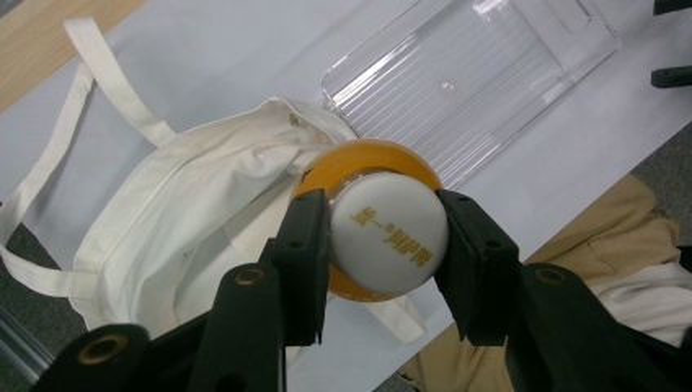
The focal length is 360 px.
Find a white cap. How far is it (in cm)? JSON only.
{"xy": [387, 211], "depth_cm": 9.0}
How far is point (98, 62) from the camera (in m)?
0.293
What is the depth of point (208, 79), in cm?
39.2
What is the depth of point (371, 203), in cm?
9.0
